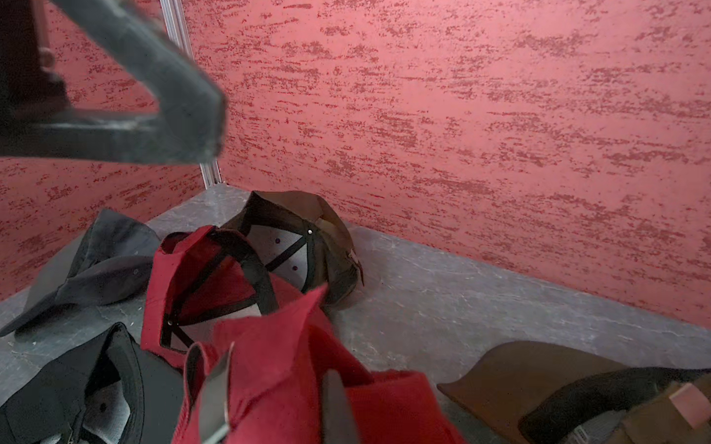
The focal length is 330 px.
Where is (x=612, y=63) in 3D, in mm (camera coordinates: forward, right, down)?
(402, 286, -168)

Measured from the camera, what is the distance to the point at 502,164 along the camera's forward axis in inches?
20.10

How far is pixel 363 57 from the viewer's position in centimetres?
53.8

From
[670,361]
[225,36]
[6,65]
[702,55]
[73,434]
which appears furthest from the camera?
[225,36]

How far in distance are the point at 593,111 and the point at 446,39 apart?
19.8 centimetres

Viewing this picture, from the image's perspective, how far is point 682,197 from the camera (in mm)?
432

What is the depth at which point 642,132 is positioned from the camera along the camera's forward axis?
419 mm

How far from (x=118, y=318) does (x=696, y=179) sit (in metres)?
0.780

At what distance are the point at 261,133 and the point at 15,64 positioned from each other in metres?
0.704

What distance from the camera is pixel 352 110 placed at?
59.6 centimetres

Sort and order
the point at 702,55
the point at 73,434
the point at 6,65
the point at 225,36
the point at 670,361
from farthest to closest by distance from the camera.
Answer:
1. the point at 225,36
2. the point at 670,361
3. the point at 702,55
4. the point at 73,434
5. the point at 6,65

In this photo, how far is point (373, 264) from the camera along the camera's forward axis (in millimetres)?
596

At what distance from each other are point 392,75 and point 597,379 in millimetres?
438

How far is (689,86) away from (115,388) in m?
0.709

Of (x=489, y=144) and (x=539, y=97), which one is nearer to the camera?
(x=539, y=97)

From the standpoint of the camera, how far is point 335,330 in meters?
0.479

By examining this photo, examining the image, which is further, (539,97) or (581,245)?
(581,245)

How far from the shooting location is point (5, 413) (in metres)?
0.317

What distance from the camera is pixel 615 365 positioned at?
0.393m

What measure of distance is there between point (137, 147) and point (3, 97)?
1.62 inches

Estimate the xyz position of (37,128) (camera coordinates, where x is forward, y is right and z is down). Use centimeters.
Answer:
(7.8, -8.5, -2.3)

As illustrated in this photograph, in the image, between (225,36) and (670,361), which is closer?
(670,361)

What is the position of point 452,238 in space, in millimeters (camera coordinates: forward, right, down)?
(613, 166, 24)
